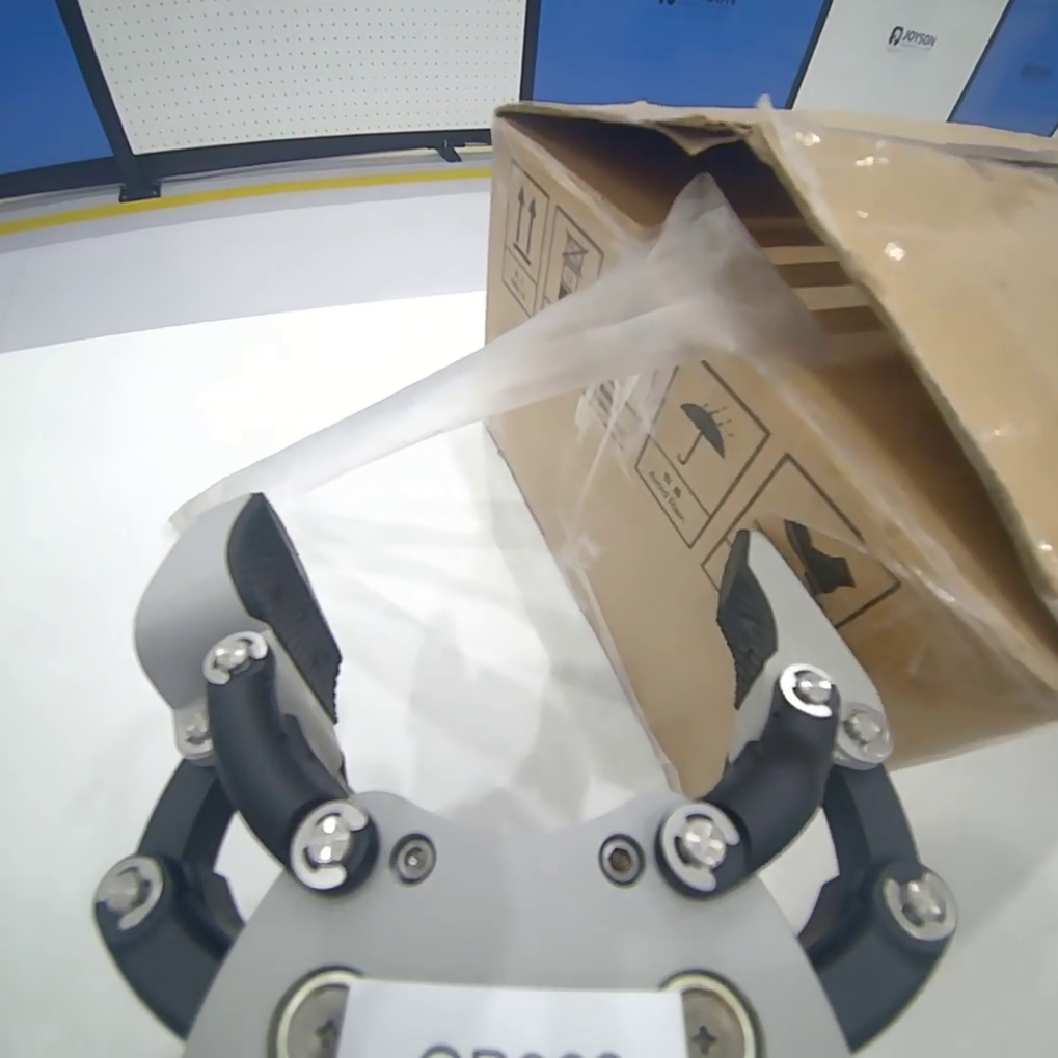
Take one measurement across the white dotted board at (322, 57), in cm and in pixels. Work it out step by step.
Real size ≈ 144.1 cm
Endpoints: (99, 57), (520, 57)
Size in the image = 520 − 99 = 421 px
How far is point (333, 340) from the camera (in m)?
0.350
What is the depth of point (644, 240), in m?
0.128
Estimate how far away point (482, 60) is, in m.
1.815
